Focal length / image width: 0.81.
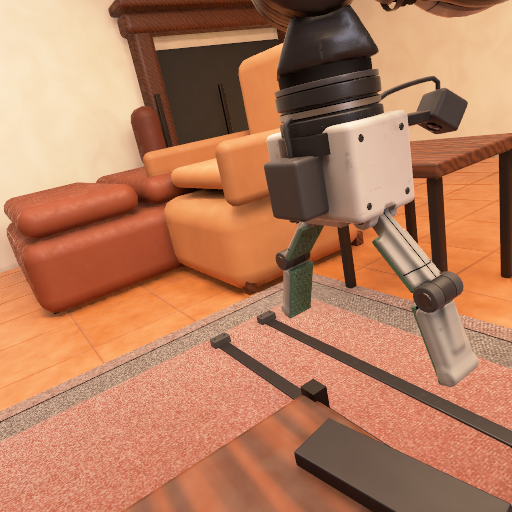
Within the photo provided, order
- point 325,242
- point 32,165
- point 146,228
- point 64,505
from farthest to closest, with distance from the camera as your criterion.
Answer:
point 32,165 > point 146,228 > point 325,242 > point 64,505

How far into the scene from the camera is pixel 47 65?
3.532 metres

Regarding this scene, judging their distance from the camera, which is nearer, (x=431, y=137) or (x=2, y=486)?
(x=2, y=486)

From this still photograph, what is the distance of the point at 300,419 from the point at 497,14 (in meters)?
4.457

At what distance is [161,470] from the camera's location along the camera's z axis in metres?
1.034

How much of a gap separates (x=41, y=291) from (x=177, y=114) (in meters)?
2.541

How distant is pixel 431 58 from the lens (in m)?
4.290

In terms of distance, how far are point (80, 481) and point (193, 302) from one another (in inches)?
43.71

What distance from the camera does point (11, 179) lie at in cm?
351.4

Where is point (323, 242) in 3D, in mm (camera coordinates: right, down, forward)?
(358, -72, 2212)

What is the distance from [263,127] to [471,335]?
184.3 cm

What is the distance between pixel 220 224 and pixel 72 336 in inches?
35.07

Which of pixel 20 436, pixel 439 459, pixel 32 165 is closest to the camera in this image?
pixel 439 459

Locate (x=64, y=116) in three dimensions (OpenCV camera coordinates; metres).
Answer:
(-1.680, -1.223, 3.662)

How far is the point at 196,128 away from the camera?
4293 mm

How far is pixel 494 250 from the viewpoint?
198.0 cm

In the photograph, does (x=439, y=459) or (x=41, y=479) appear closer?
(x=439, y=459)

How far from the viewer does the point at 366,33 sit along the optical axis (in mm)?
221

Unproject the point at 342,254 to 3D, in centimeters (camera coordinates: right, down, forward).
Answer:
(37.0, -0.6, 178.7)

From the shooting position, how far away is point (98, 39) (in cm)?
371.7

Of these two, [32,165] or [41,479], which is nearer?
[41,479]

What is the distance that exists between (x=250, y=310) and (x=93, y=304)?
1.051m

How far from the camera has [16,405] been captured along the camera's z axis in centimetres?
145.4
